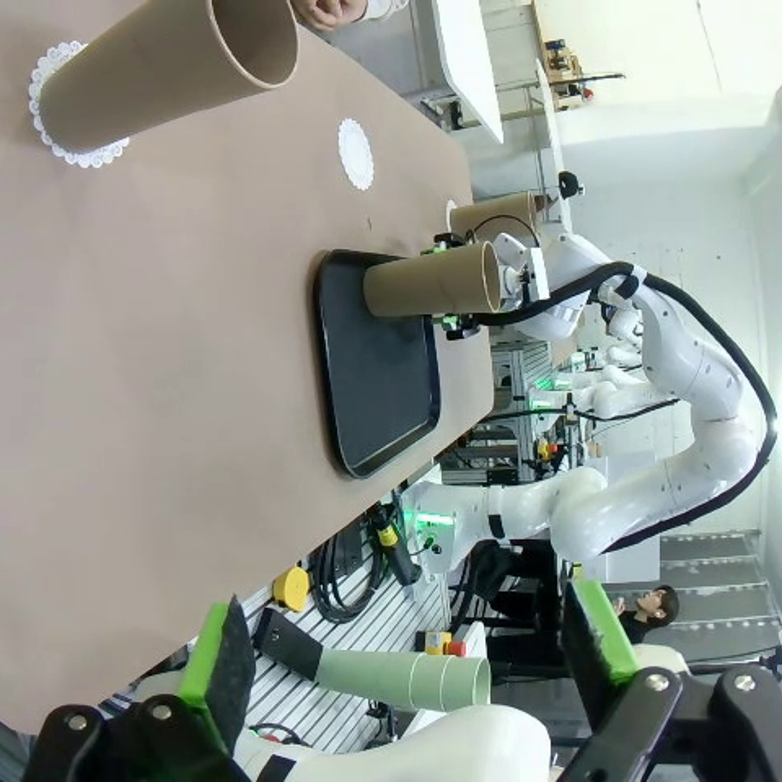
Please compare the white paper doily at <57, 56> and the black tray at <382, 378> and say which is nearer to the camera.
The white paper doily
